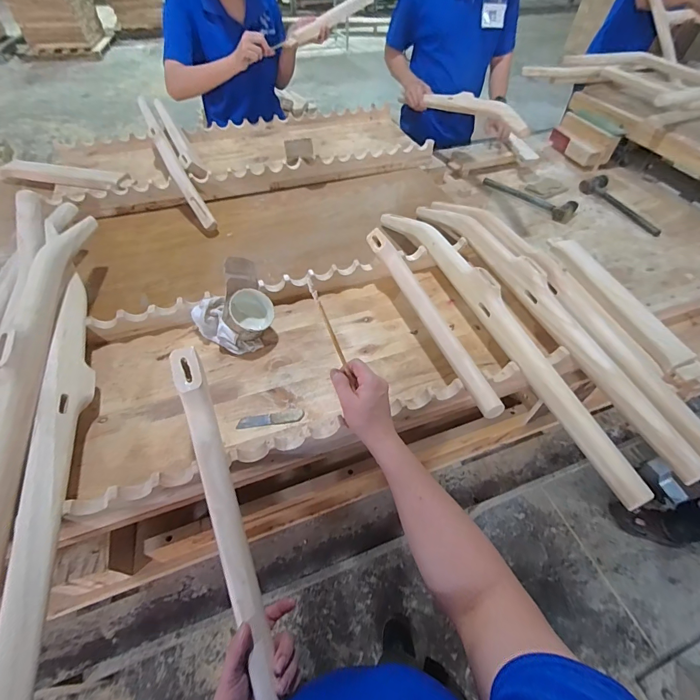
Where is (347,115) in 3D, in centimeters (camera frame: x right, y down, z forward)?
(-1.0, -81.4, 128.5)

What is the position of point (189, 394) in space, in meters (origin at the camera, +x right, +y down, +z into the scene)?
(-0.201, 0.055, 0.464)

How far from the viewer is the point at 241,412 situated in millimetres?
583

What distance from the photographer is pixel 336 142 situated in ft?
3.99

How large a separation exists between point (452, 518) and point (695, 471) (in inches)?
13.15

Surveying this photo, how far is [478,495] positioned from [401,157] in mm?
952

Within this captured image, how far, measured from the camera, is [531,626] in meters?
0.32

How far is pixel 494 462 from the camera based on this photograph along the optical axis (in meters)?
0.74

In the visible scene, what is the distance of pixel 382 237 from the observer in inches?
29.18

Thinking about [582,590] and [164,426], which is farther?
[582,590]

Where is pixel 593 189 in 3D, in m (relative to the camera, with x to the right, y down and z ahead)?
(0.881, -0.581, 1.335)

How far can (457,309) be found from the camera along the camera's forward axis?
0.74 meters

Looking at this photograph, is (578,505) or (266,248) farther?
(578,505)

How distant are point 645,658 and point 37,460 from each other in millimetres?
1640

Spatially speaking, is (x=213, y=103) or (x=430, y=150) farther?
(x=213, y=103)

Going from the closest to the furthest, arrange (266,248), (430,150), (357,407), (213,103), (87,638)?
1. (357,407)
2. (87,638)
3. (266,248)
4. (430,150)
5. (213,103)

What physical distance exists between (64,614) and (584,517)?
154.7cm

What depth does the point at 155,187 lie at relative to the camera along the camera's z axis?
95.2cm

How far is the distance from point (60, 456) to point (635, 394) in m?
0.79

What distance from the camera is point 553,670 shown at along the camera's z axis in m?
0.26

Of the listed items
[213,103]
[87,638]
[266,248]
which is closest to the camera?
[87,638]

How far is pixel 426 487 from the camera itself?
16.97 inches

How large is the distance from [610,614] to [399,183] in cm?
149.9
